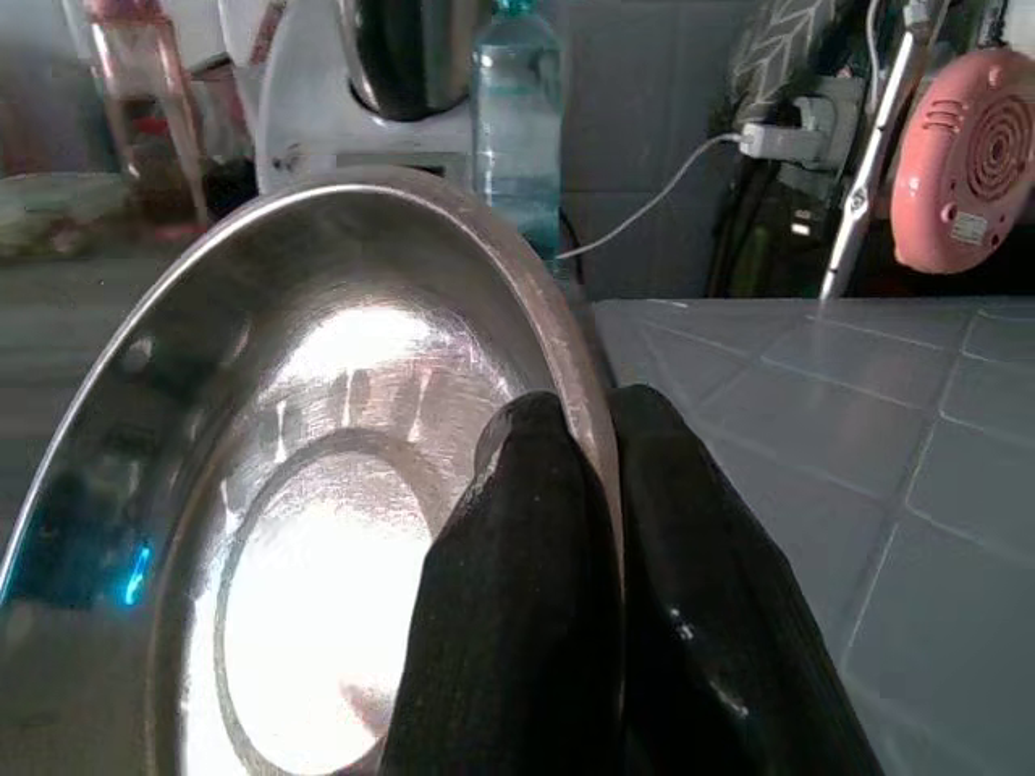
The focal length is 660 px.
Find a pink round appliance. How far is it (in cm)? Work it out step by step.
Position in the image: (966, 162)
Edge pixels: (961, 55), (961, 272)
Size in the image = 272 − 55 = 217 px
Actual size ≈ 14.8 cm
Depth = focal length × actual size / size in the image = 660 × 14.8 / 217 = 45.0 cm
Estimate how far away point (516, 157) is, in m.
0.477
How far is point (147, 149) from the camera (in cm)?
68.7
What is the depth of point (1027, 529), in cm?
26.2
